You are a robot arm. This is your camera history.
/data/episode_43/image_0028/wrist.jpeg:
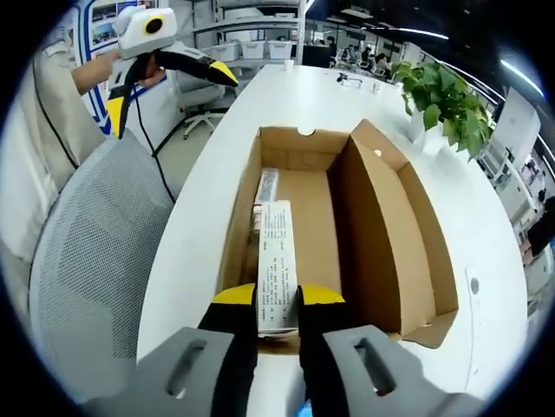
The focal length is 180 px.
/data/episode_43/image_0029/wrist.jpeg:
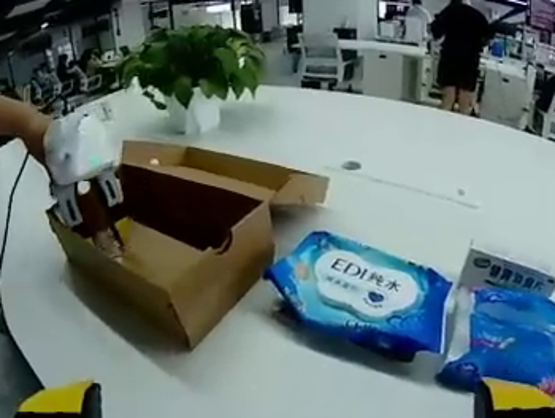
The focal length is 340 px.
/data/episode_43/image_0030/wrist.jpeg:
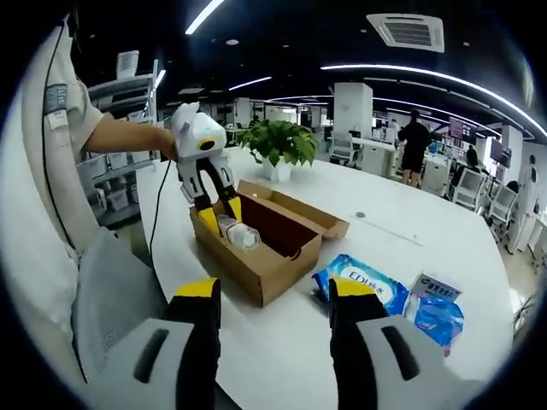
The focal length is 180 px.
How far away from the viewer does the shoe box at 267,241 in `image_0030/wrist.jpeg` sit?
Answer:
44.8 centimeters
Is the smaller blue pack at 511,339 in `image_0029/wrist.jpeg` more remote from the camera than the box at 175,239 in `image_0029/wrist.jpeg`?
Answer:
No
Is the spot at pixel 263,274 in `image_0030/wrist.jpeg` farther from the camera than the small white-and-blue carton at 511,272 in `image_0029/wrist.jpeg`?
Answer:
No
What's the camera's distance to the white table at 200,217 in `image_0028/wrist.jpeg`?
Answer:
27.2 centimeters
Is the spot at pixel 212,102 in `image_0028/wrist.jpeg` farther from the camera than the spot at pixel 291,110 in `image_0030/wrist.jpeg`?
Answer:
No
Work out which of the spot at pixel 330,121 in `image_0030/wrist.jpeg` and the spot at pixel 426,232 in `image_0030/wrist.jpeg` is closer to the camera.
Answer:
The spot at pixel 426,232 in `image_0030/wrist.jpeg`
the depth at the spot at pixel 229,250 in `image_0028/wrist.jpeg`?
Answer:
15.4 centimeters
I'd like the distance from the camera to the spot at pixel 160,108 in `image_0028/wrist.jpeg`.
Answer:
145.3 centimeters
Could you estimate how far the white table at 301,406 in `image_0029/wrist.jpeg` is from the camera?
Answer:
24.9 centimeters
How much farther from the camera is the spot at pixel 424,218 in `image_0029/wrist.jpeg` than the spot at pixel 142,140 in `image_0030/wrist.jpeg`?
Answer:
21.9 centimeters
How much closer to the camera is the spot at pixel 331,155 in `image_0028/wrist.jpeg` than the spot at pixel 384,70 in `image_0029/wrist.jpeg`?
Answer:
262.3 centimeters
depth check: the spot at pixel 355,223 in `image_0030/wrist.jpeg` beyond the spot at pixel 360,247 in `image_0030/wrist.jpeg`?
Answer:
Yes
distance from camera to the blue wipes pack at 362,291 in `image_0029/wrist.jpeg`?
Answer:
30.9 centimeters
